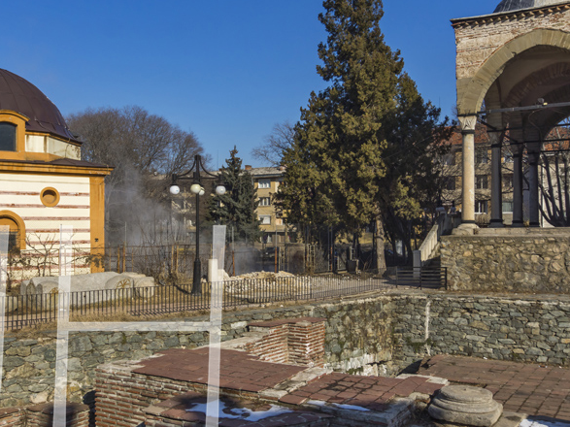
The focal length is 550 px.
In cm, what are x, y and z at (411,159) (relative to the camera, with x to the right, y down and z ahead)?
(483, -208, 2199)

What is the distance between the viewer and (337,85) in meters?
22.6

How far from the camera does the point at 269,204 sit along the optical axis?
170ft

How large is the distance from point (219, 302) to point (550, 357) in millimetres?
7967

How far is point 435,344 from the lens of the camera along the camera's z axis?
50.1ft

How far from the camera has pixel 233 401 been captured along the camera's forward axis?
628cm

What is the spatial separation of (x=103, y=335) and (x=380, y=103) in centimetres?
1508

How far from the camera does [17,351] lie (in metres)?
9.23

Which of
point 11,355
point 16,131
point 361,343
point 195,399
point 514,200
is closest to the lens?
point 195,399

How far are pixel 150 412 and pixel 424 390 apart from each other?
3536mm

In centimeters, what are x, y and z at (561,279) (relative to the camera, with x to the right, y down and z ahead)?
(710, 172, 1513)

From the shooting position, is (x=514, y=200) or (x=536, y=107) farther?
(x=514, y=200)

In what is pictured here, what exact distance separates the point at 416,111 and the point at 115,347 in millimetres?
16387

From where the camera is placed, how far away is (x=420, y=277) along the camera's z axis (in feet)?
57.7

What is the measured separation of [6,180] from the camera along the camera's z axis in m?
17.0

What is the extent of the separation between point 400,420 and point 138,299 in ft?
27.3

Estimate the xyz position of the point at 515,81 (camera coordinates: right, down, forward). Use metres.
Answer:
(7.34, -4.26, 18.61)

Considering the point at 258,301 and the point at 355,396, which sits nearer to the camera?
the point at 355,396

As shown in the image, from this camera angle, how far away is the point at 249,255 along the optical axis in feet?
85.7

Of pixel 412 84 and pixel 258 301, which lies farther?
pixel 412 84

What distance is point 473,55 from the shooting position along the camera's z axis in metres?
16.8

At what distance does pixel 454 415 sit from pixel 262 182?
46.2m

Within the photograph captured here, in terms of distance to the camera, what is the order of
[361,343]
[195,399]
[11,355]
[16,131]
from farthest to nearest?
1. [16,131]
2. [361,343]
3. [11,355]
4. [195,399]
